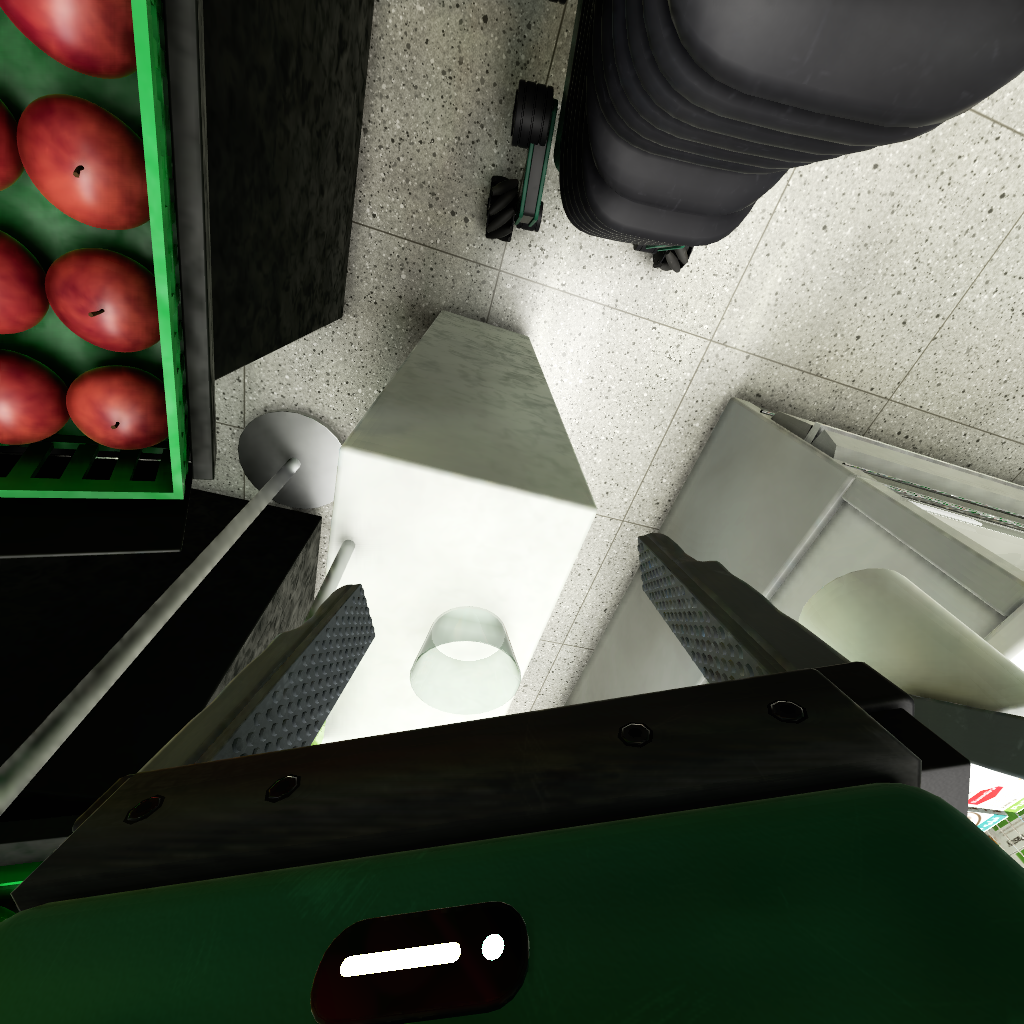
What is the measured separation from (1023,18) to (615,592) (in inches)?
60.31

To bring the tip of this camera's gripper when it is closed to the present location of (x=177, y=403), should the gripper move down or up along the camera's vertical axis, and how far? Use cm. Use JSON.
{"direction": "up", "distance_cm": 12.3}

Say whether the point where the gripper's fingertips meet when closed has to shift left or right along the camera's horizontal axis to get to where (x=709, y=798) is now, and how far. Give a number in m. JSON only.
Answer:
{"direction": "right", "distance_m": 0.026}

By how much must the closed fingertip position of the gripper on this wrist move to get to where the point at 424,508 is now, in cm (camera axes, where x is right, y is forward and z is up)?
(-7.7, 23.4, 3.4)

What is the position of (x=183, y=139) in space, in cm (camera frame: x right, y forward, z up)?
(-25.0, 34.5, 28.3)

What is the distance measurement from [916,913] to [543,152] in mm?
1032

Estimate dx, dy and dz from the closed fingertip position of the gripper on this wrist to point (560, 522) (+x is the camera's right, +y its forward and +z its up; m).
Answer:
(0.050, 0.247, 0.020)

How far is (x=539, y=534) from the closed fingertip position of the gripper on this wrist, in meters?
0.26

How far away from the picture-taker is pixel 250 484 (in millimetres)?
1406

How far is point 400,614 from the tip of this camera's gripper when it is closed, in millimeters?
329

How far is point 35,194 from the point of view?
0.35m

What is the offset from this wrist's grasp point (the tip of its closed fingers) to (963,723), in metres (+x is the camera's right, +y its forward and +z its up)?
(0.216, 0.030, -0.069)

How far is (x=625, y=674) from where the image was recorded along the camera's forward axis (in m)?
1.54

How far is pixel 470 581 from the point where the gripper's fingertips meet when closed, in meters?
0.28

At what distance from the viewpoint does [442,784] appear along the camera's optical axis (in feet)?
0.20

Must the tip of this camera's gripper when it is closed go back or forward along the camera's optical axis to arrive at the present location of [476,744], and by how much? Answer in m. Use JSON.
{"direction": "back", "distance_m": 0.117}

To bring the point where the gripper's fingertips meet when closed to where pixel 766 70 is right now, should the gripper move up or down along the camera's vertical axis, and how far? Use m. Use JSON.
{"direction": "up", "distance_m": 0.327}

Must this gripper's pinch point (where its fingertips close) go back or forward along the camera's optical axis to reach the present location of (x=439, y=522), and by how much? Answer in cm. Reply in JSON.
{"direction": "forward", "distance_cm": 24.2}

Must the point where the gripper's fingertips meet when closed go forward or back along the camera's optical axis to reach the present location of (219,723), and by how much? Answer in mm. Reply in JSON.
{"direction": "back", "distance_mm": 82}

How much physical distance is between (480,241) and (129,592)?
3.790 ft
